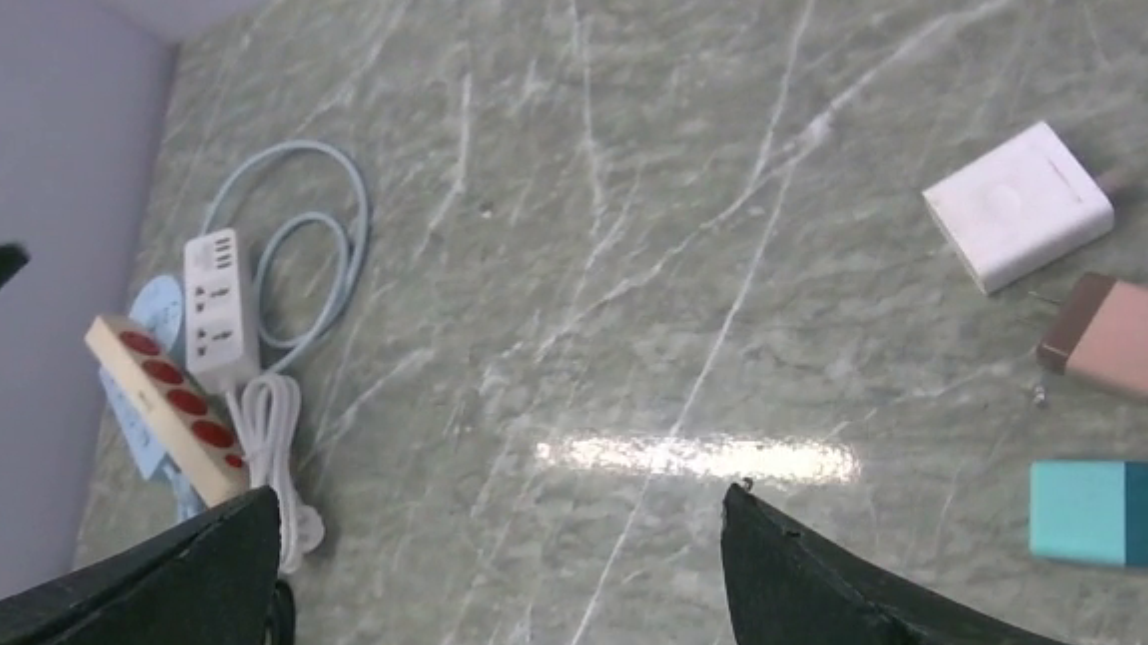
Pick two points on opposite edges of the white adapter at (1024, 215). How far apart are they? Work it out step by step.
Physical span ≈ 5.7 cm
Edges: (987, 152), (1051, 260)
Span in the image = √((1051 - 987)² + (260 - 152)²) = 126 px
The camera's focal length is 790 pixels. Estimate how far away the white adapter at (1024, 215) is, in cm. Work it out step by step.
Depth = focal length · physical span / span in the image = 790 · 5.7 / 126 = 35.7 cm
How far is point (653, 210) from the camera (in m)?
0.488
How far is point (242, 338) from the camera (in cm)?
63.9
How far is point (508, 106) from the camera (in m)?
0.578
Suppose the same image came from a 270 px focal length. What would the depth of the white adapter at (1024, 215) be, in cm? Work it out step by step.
Depth = focal length · physical span / span in the image = 270 · 5.7 / 126 = 12.2 cm
